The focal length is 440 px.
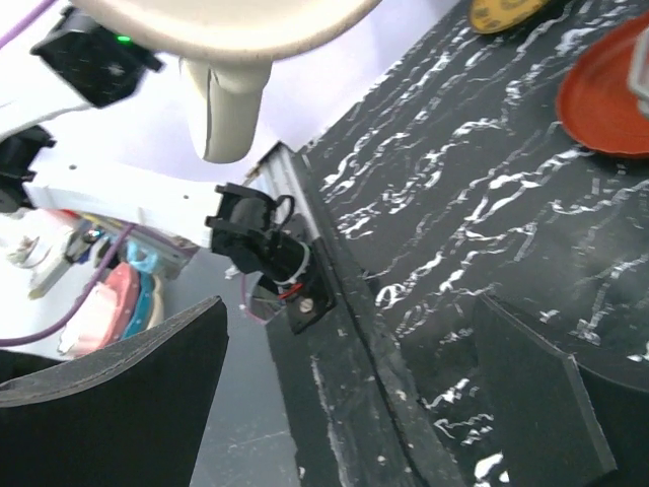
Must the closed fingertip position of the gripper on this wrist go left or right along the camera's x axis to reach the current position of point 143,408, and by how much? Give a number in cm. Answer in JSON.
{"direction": "left", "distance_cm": 4.6}

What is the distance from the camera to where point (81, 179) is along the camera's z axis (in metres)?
0.487

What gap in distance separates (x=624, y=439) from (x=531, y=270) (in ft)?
1.125

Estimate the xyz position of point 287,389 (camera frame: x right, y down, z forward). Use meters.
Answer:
(-0.042, 0.169, 0.514)

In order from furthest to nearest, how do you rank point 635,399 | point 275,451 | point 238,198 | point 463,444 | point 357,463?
point 238,198, point 275,451, point 357,463, point 463,444, point 635,399

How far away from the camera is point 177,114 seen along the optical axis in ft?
2.474

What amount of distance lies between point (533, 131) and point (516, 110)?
45 millimetres

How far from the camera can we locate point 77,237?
1328mm

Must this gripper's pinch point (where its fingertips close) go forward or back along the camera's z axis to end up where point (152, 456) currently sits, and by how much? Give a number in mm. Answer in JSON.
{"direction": "back", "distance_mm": 52}

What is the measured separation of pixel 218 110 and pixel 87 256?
132.2 centimetres

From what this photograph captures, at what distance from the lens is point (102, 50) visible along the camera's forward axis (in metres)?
0.306

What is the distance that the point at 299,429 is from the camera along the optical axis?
0.470 m

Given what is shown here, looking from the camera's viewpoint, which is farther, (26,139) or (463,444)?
(26,139)

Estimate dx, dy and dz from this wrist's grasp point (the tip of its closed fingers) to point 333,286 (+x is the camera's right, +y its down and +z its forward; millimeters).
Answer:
(2, 33, 401)

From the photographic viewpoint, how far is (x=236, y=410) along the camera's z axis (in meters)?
0.556

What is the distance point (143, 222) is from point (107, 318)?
337 millimetres

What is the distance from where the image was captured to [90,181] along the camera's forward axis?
1.604 feet

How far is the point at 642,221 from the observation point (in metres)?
0.332

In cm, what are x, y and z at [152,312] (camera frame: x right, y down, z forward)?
(-30.1, 12.3, 79.5)

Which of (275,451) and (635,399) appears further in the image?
(275,451)

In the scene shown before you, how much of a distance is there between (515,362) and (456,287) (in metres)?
0.327

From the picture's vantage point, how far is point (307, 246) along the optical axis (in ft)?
1.968

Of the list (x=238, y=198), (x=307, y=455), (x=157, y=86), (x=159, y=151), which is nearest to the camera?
(x=307, y=455)

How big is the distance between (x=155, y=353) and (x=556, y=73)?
51.7cm

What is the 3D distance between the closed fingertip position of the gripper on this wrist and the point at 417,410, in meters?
0.286

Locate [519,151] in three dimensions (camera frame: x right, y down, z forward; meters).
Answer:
(0.206, -0.097, 0.450)

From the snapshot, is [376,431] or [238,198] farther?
[238,198]
